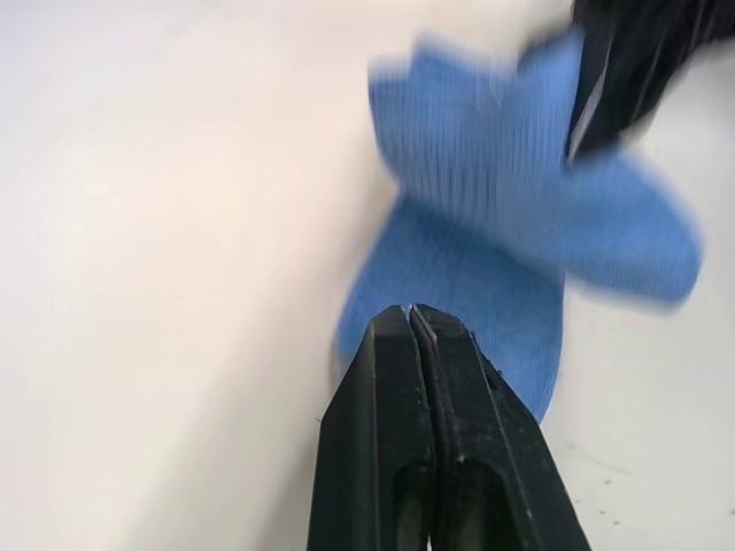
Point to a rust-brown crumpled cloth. No rust-brown crumpled cloth in this image.
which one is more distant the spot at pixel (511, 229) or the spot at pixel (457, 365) The spot at pixel (511, 229).
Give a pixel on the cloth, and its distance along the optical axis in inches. (505, 230), 4.9 in
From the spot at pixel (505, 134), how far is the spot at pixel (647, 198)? 1.5 in.
